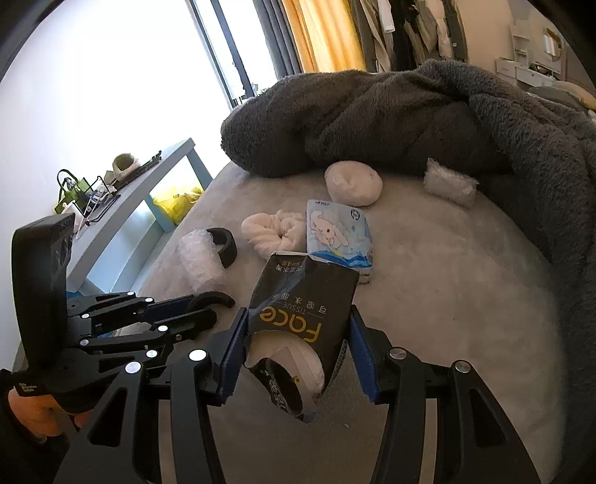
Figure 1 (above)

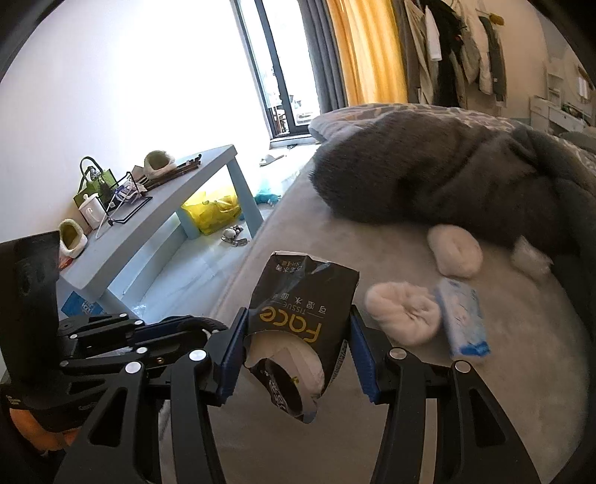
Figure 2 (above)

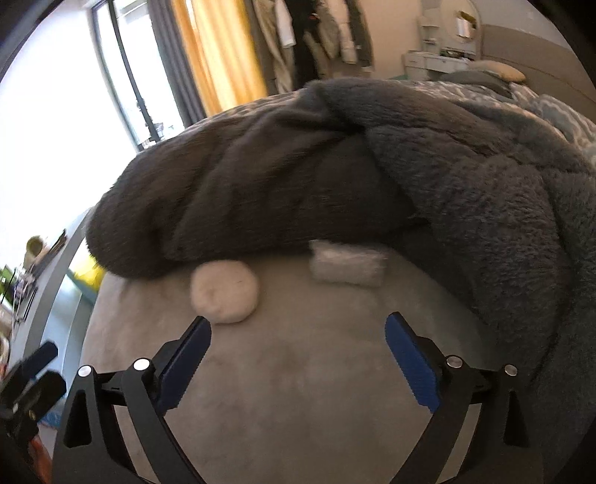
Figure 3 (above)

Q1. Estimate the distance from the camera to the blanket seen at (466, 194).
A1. The camera is separated from the blanket seen at (466, 194) by 10.4 centimetres.

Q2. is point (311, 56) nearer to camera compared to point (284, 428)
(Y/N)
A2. N

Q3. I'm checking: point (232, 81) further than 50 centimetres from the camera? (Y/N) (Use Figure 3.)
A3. Y

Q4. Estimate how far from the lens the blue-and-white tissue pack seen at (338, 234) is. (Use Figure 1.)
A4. The blue-and-white tissue pack seen at (338, 234) sits 18.3 centimetres from the camera.

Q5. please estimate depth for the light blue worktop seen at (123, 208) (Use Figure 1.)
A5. Measured from the camera, the light blue worktop seen at (123, 208) is 51.2 centimetres away.

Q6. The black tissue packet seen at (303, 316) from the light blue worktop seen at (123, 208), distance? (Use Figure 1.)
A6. The straight-line distance between the black tissue packet seen at (303, 316) and the light blue worktop seen at (123, 208) is 66.8 centimetres.

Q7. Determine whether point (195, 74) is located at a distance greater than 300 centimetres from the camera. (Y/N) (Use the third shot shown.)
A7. N

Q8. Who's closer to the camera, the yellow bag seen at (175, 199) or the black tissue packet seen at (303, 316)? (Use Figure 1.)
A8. In the depth comparison of the yellow bag seen at (175, 199) and the black tissue packet seen at (303, 316), the closer one is the black tissue packet.

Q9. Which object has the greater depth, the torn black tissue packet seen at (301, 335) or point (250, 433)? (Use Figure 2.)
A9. Between point (250, 433) and the torn black tissue packet seen at (301, 335), the one that lies farther from the camera is point (250, 433).

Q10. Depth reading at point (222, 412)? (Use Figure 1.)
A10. The depth of point (222, 412) is 12.1 centimetres.

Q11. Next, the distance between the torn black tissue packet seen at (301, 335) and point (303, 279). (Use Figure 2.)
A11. The segment joining the torn black tissue packet seen at (301, 335) and point (303, 279) has a length of 2.9 centimetres.

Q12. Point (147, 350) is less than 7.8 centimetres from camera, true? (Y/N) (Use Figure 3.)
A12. N

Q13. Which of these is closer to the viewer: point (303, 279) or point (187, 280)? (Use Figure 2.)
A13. Of point (303, 279) and point (187, 280), the shallower in depth is point (303, 279).

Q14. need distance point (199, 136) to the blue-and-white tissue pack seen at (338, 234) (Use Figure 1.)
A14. The estimated distance from the blue-and-white tissue pack seen at (338, 234) to point (199, 136) is 186.7 centimetres.

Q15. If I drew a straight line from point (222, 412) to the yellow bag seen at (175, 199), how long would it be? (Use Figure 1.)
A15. The real-world distance between point (222, 412) and the yellow bag seen at (175, 199) is approximately 126.4 centimetres.

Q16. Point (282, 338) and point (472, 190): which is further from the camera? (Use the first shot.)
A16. In terms of distance to the camera, between point (282, 338) and point (472, 190) the larger belongs to point (472, 190).

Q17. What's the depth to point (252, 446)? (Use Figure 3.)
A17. The estimated depth of point (252, 446) from the camera is 11.5 centimetres.

